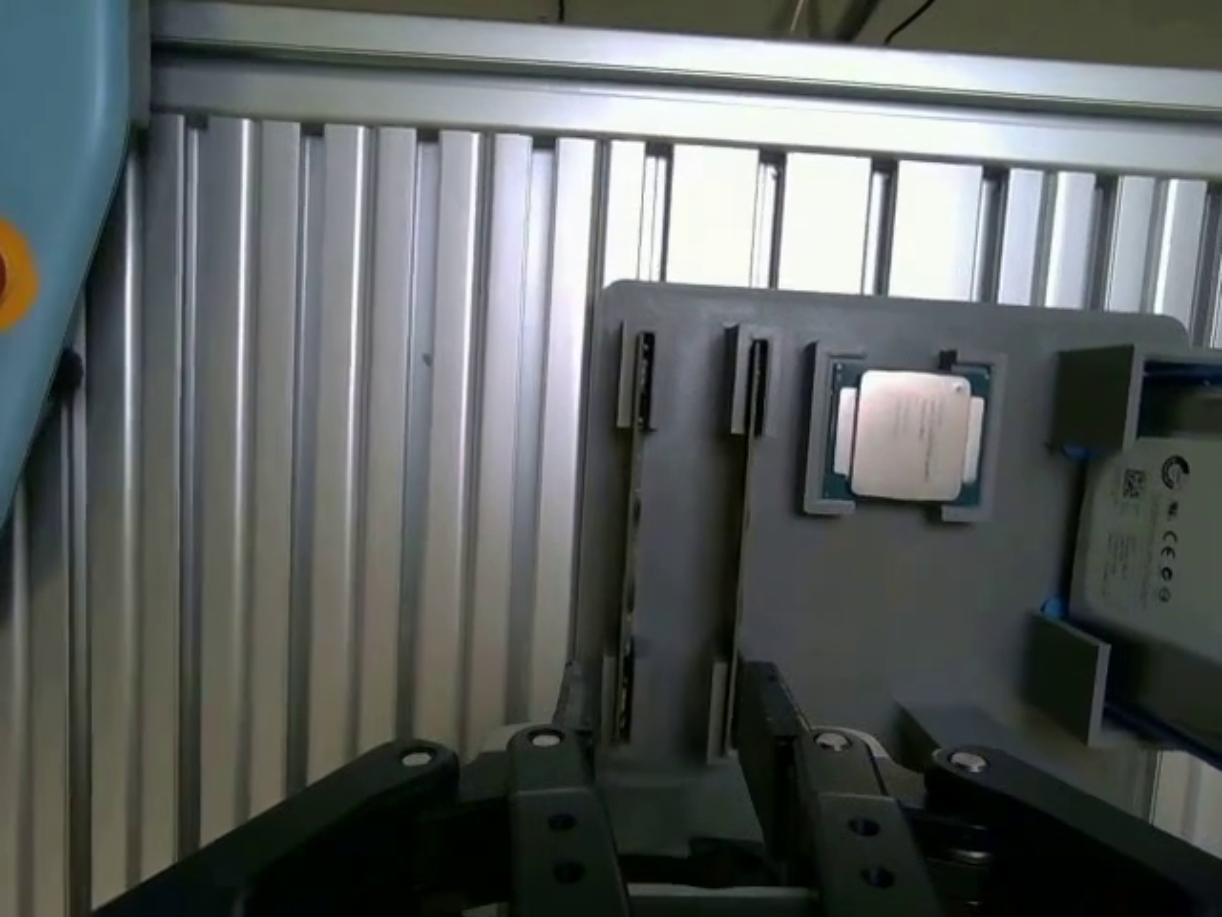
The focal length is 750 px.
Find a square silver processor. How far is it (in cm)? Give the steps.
Location: (909, 444)
Endpoints: (903, 500), (912, 372)
Apparent size = √((912 − 903)² + (500 − 372)²) = 128 px
Real size ≈ 4.2 cm
Distance = focal length × real size / apparent size = 750 × 4.2 / 128 = 24.6 cm
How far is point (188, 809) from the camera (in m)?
0.277
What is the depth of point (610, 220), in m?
0.262
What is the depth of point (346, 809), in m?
0.088
